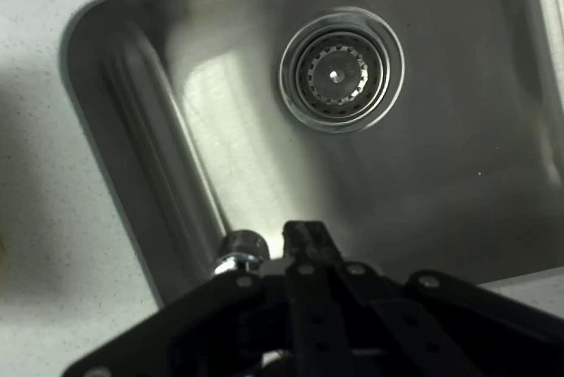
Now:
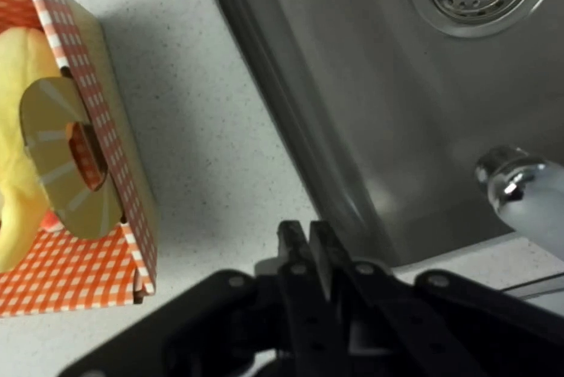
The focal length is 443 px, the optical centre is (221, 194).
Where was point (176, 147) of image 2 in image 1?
[24, 204]
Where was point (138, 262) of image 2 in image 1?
out of view
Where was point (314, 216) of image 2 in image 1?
[145, 283]
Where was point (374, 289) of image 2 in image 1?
on the gripper
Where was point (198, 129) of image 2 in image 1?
[44, 191]
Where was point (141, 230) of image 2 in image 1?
out of view
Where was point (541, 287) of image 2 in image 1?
hidden
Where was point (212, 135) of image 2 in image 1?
[56, 198]
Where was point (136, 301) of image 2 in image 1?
out of view
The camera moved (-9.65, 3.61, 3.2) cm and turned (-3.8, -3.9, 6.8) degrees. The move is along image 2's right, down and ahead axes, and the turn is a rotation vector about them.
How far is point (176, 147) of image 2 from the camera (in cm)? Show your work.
Match in image 1: (24, 204)
Lens distortion: small
With the camera's turn undone = (24, 204) rotated by (3.8, 3.9, -6.8) degrees = (60, 196)
Disparity in x = 60 − 176 = -116 px
Pixels from centre = 60 − 221 = -161 px
Depth = (focal length × move right − pixels from centre × move ahead) ÷ disparity = (443 × (-9.65) − (-161) × 3.2) ÷ (-116) = (-4274.95 − (-515.2)) ÷ (-116) = -3759.75 ÷ (-116) = 32.4 cm
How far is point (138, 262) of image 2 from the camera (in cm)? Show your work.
Match in image 1: out of view, so can't triangulate
Depth by eye ≈ 24.8 cm
